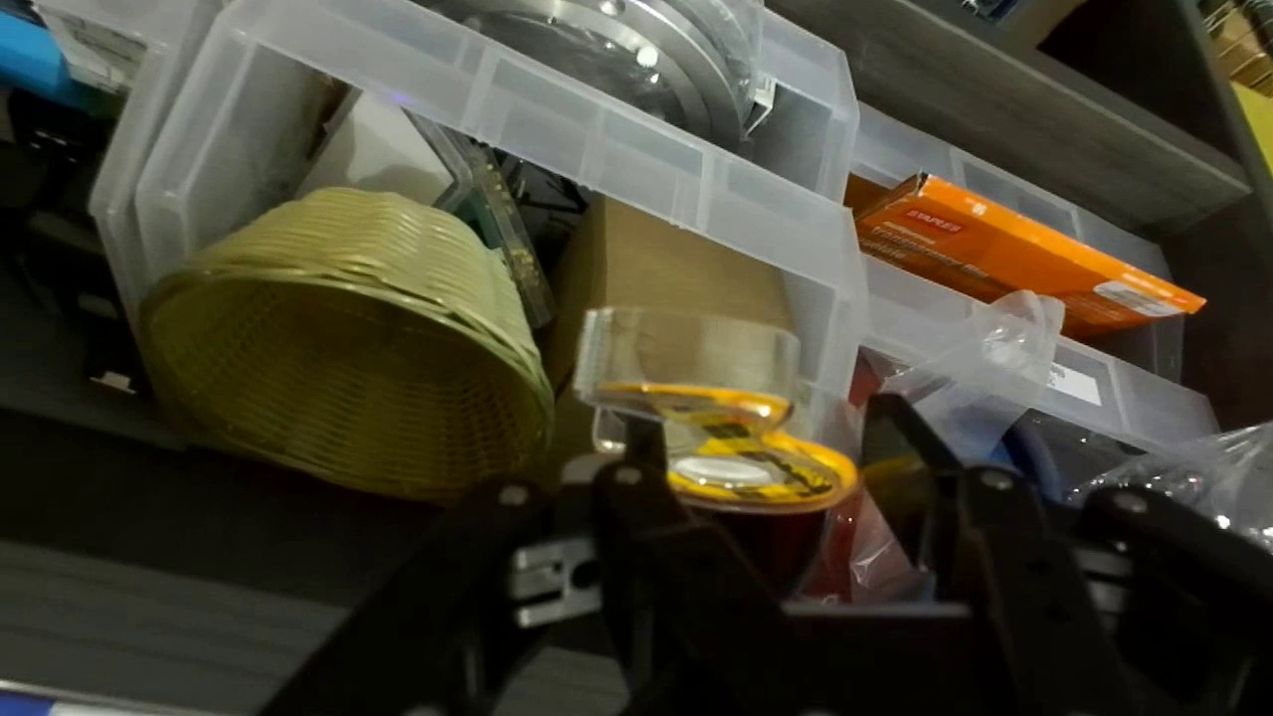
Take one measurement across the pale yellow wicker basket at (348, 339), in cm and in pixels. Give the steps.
Real size ≈ 13.1 cm
Opposite edges: (179, 273), (551, 404)
Apparent size = √((551 - 179)² + (404 - 273)²) = 394 px
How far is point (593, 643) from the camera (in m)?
0.510
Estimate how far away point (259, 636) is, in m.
0.426
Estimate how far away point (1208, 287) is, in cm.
48.7
